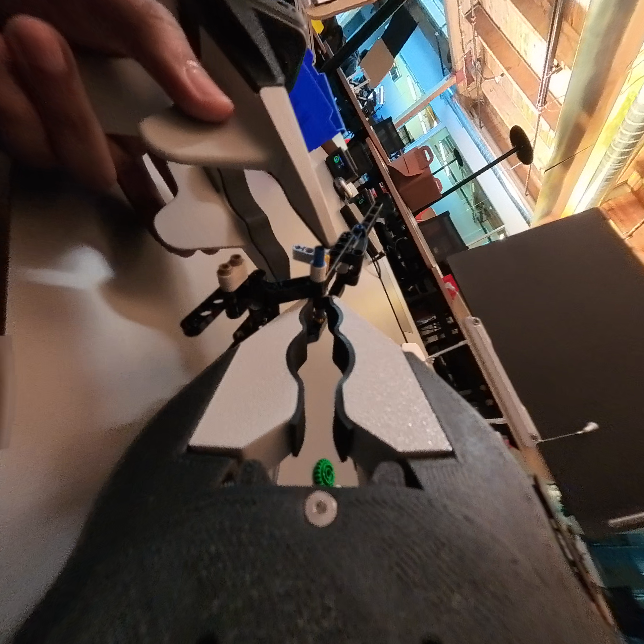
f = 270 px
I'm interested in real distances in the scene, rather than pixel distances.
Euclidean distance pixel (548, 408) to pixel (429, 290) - 170.2 centimetres
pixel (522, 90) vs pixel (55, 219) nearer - Pixel (55, 219)
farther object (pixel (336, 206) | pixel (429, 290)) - Pixel (429, 290)
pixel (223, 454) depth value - 6.3 centimetres
